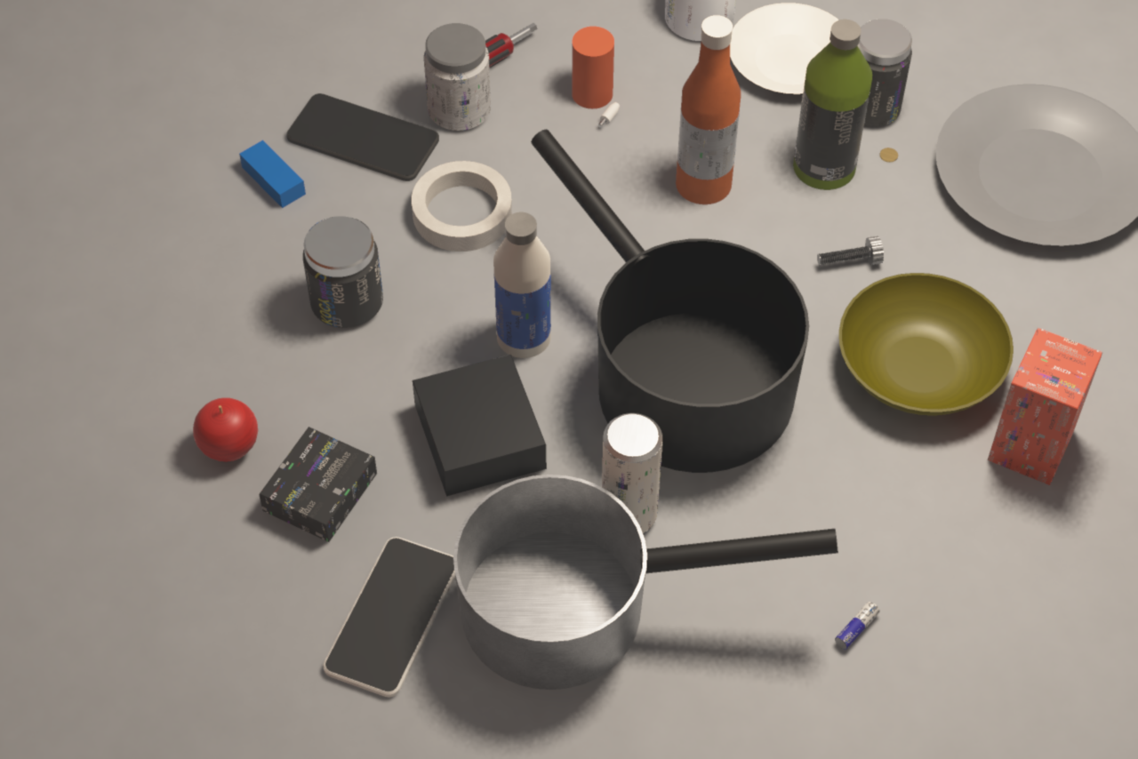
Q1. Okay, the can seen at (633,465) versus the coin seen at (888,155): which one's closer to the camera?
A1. can

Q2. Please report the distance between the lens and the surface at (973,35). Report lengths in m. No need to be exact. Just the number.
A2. 2.3

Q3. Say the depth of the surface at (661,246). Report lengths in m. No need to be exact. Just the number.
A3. 1.9

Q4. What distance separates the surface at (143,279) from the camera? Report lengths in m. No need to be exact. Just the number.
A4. 2.1

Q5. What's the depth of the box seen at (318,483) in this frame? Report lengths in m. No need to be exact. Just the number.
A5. 1.9

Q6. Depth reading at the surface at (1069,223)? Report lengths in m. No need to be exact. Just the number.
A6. 2.1

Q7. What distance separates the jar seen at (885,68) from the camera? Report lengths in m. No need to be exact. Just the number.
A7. 2.1

